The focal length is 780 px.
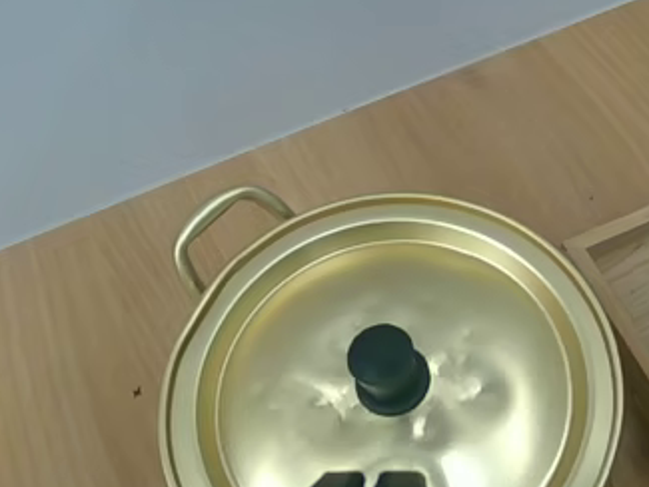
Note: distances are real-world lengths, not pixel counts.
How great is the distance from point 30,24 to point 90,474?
0.200 m

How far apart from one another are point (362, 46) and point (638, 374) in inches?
8.88

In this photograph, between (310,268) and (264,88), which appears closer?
(310,268)

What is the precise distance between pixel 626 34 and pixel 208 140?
251mm

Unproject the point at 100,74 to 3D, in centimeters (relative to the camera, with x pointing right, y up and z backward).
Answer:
(-10.2, 7.8, -39.0)

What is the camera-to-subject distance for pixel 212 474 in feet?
0.932

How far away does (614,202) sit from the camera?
0.393 metres

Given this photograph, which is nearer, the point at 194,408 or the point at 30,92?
the point at 194,408

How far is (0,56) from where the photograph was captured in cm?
36.7

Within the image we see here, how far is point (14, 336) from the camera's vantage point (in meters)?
0.423

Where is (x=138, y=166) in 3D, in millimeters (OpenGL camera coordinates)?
(-97, 40, -442)

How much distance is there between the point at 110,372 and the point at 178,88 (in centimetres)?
14.5

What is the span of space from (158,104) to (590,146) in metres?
0.227

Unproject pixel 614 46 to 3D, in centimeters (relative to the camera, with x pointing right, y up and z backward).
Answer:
(17.1, 11.7, -45.0)

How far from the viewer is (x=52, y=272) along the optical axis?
0.440m

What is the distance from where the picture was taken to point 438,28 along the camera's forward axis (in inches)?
17.14

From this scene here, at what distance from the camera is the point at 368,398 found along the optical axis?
0.276 meters

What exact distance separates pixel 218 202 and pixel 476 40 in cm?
20.6

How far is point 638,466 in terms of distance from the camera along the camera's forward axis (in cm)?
31.9

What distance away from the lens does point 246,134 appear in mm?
451

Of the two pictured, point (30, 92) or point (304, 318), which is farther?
point (30, 92)
